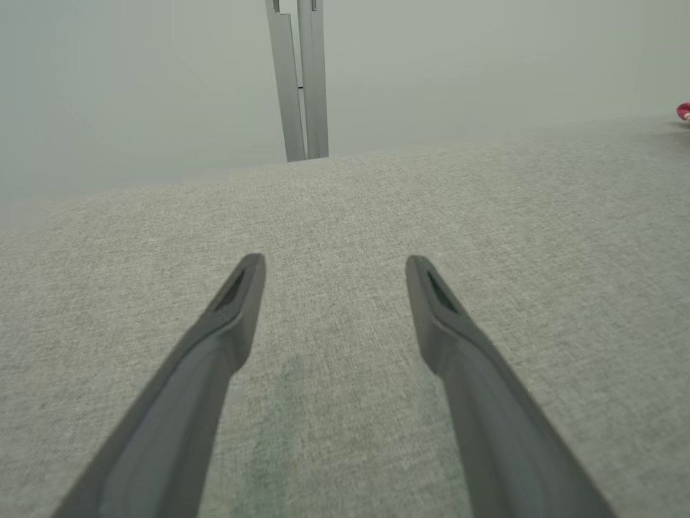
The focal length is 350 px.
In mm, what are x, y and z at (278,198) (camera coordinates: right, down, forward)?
(-46, -42, 237)

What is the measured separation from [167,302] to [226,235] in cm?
5.5

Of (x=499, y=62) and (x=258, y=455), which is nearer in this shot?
(x=258, y=455)

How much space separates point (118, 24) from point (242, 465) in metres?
0.576

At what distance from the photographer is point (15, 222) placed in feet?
0.749

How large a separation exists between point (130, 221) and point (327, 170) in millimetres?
147

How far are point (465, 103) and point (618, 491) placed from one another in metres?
0.671

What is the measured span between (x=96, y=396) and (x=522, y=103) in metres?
0.795

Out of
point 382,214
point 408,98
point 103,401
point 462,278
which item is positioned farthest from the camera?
point 408,98

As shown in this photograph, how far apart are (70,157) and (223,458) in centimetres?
61.2

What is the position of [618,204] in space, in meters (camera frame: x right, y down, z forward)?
(0.162, -0.032, 0.213)

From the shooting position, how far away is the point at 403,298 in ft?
0.503

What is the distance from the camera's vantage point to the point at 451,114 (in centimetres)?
65.5

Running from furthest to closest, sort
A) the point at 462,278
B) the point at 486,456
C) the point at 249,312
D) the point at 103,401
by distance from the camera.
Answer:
the point at 462,278
the point at 103,401
the point at 249,312
the point at 486,456

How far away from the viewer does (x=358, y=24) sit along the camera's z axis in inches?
20.53

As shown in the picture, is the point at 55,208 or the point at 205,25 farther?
the point at 205,25

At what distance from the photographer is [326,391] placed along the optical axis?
12.0 cm

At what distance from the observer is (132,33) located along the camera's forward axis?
446 millimetres

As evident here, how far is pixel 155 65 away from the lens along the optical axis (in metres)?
0.477

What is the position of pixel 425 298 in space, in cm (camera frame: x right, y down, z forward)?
(2.1, 1.0, 9.5)

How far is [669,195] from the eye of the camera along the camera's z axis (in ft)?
0.728

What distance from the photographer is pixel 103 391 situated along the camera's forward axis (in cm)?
12.0

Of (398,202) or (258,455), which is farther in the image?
(398,202)
